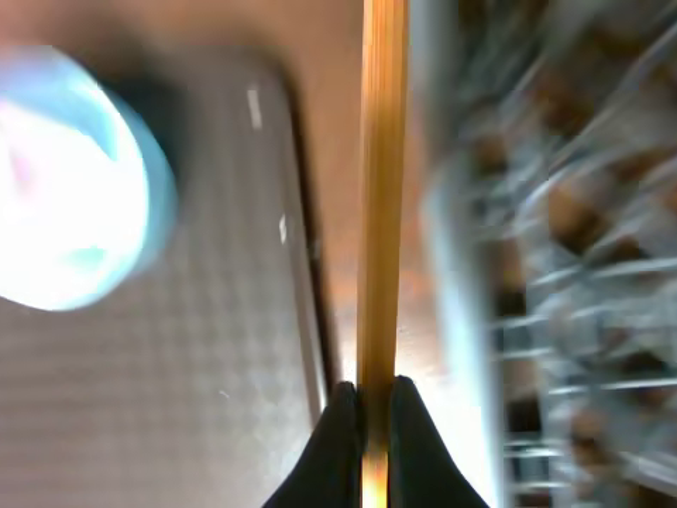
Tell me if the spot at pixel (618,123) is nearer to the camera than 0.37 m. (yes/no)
yes
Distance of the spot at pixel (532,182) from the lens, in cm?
21.1 cm
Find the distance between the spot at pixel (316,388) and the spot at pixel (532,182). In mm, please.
157 mm
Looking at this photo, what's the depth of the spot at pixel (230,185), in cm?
25.9 cm
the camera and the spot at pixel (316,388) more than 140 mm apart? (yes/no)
yes
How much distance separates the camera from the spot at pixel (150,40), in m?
0.264 m
